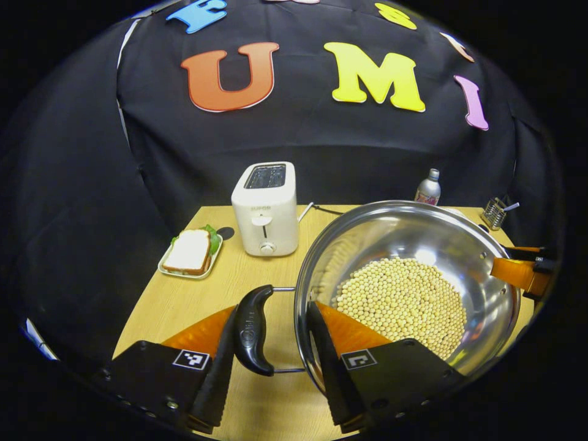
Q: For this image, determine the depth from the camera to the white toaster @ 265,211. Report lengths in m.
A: 0.333 metres
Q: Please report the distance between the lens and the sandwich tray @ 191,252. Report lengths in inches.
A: 14.4 inches
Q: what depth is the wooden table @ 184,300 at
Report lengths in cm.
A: 30.4 centimetres
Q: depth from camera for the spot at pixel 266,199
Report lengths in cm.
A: 32.7 centimetres
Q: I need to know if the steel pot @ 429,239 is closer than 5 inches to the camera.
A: No
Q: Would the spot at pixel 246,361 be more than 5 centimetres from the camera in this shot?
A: Yes
